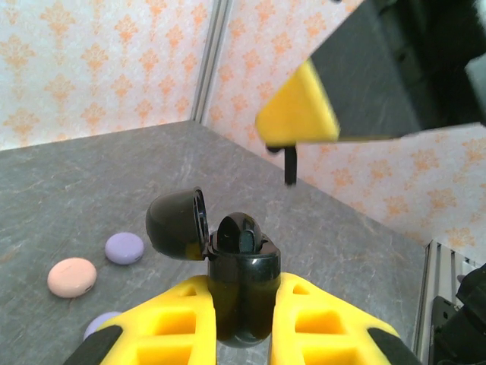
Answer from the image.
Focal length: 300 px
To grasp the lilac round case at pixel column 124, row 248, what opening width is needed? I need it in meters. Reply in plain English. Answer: The lilac round case at pixel column 124, row 248 measures 0.048 meters across.
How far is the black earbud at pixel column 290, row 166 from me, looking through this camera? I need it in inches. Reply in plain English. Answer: In camera coordinates, the black earbud at pixel column 290, row 166 has a depth of 6.2 inches.
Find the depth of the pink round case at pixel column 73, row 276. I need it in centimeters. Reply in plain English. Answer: From the lens, the pink round case at pixel column 73, row 276 is about 33.5 centimeters away.
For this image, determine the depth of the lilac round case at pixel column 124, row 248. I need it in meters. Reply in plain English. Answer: The depth of the lilac round case at pixel column 124, row 248 is 0.390 meters.
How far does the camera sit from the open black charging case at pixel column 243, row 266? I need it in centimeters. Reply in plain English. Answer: In this image, the depth of the open black charging case at pixel column 243, row 266 is roughly 7.4 centimeters.
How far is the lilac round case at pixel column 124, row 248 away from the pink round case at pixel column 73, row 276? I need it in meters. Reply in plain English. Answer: The distance from the lilac round case at pixel column 124, row 248 to the pink round case at pixel column 73, row 276 is 0.069 meters.
